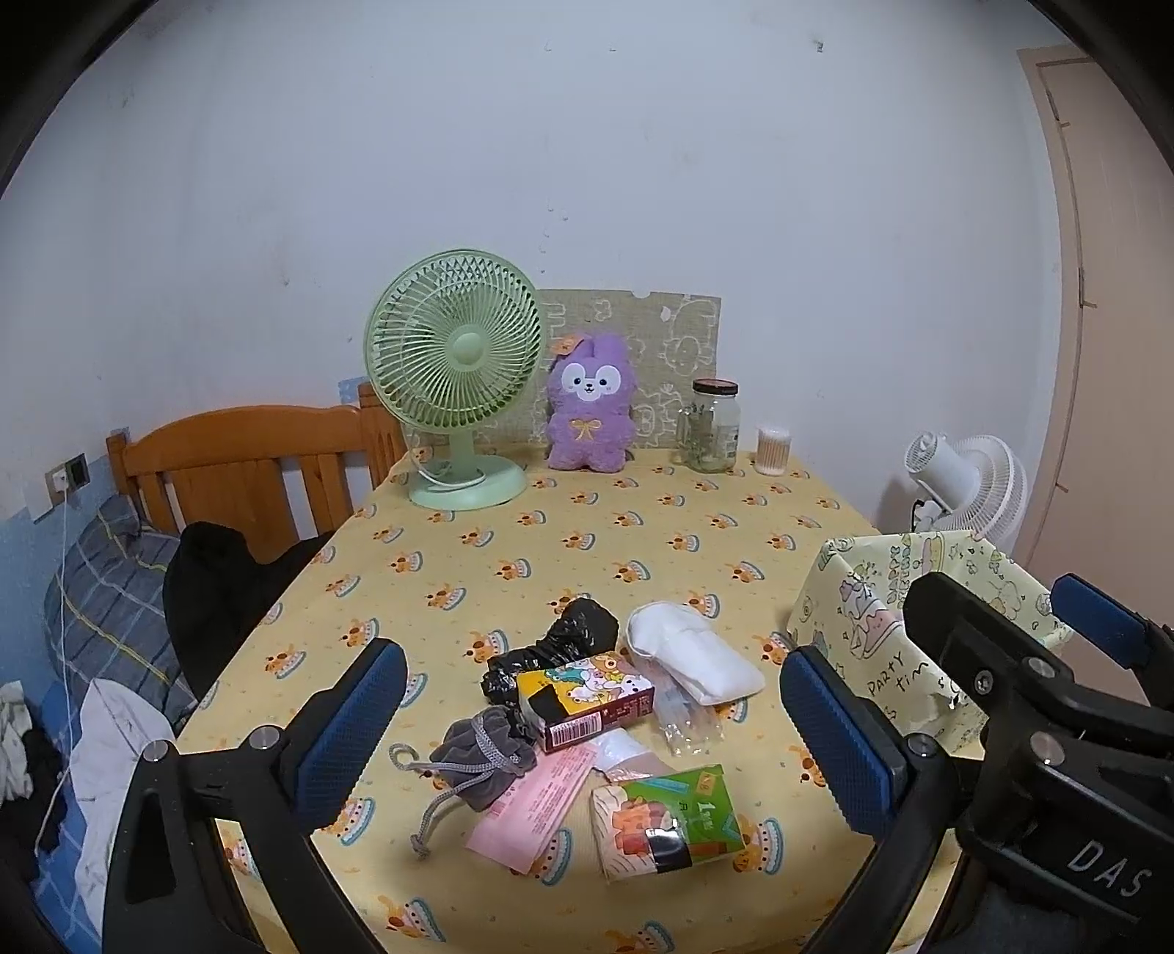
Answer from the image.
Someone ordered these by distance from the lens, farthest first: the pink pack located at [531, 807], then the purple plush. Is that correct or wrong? Wrong.
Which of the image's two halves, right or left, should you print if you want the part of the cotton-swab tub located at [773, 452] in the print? Right.
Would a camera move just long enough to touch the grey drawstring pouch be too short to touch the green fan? Yes.
